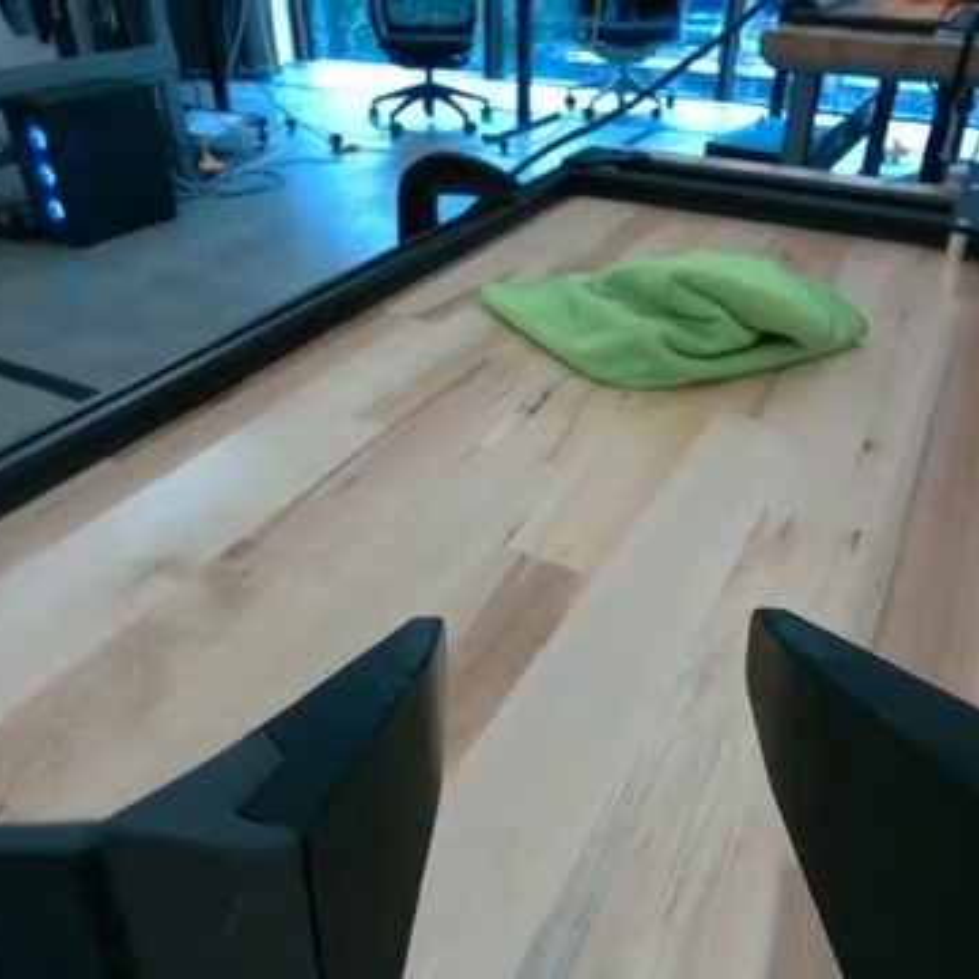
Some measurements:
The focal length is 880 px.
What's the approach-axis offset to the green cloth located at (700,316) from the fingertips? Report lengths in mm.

354 millimeters

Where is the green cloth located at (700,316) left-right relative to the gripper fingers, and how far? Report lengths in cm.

Right by 8.4 centimeters

